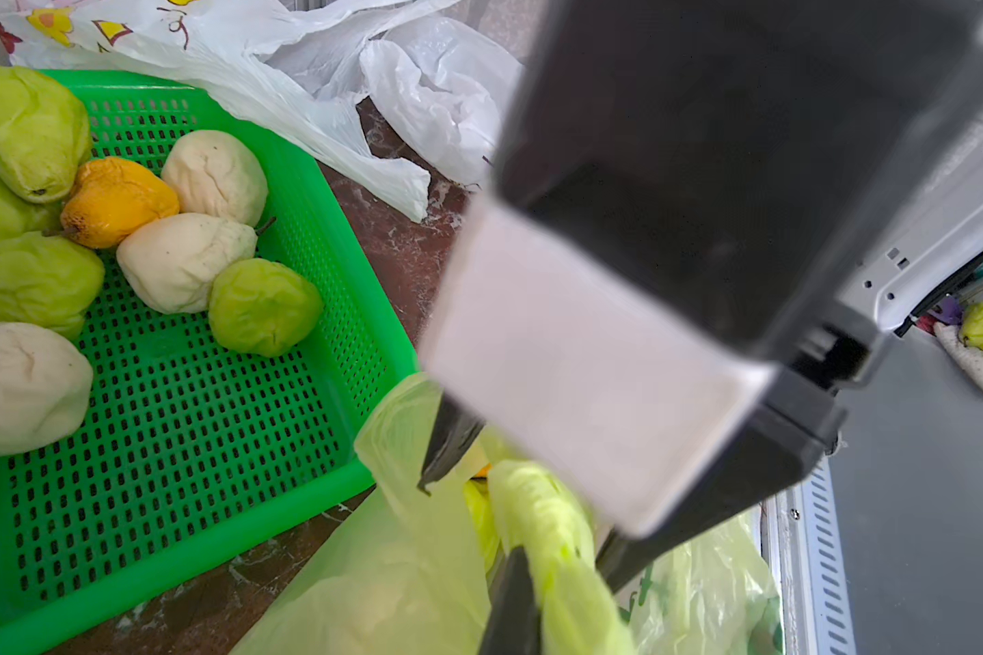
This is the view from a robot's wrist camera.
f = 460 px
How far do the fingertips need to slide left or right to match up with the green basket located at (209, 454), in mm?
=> Left 231 millimeters.
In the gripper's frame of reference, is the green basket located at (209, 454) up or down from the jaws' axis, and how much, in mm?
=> Down 138 millimeters.
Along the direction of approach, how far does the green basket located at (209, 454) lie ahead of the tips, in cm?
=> 17.7 centimeters.
